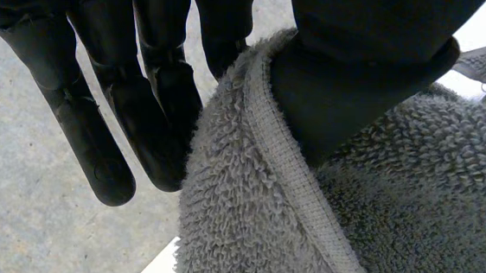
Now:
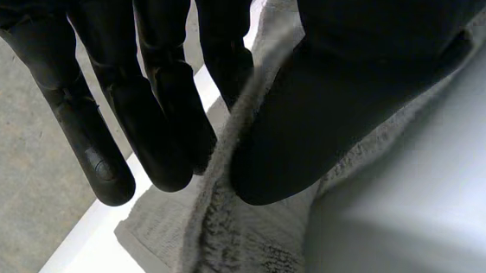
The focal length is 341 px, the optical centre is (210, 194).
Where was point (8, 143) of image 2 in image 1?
[14, 260]
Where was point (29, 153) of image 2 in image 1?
[33, 271]
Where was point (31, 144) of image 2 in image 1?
[37, 262]
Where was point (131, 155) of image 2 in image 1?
out of view
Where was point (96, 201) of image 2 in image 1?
out of view
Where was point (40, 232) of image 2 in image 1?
out of view
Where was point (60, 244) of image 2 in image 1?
out of view
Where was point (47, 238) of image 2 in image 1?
out of view
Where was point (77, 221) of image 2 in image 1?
out of view
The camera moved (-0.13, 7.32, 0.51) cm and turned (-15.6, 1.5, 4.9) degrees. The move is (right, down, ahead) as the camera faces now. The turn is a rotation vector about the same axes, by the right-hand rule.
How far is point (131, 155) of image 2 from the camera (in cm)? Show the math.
Same point in image 1: out of view, so can't triangulate
Estimated depth ≈ 68.2 cm
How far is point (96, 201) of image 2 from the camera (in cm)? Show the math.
Same point in image 1: out of view, so can't triangulate
Estimated depth ≈ 66.2 cm
